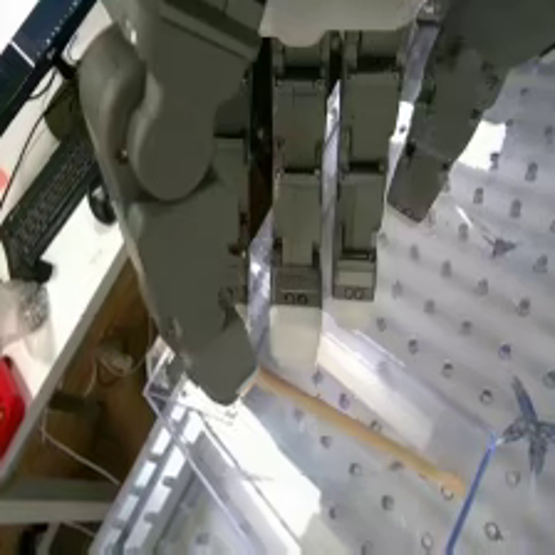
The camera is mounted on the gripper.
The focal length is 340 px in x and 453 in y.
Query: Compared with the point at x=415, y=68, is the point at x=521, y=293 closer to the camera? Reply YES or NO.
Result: YES
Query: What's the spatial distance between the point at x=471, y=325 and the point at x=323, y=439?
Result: Around 0.137 m
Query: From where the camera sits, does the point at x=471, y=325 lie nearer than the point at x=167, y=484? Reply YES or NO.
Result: YES
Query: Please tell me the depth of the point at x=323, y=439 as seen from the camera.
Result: Around 0.284 m
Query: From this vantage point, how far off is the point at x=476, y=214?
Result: Around 0.287 m
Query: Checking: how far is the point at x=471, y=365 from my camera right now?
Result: Around 0.253 m
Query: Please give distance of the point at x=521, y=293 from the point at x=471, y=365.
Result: Around 0.056 m
